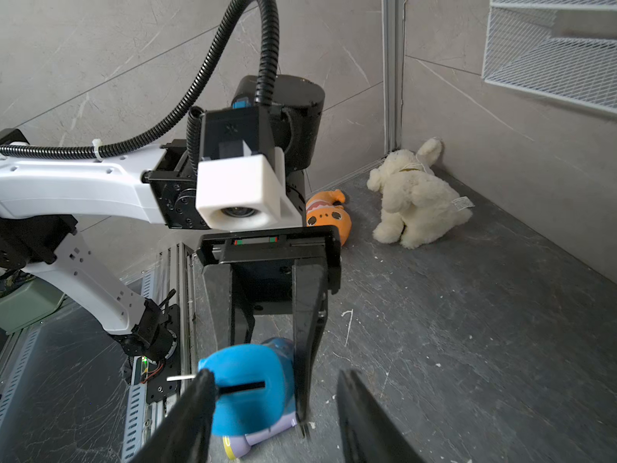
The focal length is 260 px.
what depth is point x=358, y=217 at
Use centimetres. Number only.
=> 66.6
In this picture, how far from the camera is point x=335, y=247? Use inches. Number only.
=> 7.2
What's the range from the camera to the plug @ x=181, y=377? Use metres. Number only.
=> 0.492
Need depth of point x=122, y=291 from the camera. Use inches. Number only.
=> 15.8
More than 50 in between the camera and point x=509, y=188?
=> No.
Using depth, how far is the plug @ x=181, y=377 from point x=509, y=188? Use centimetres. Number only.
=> 73.8
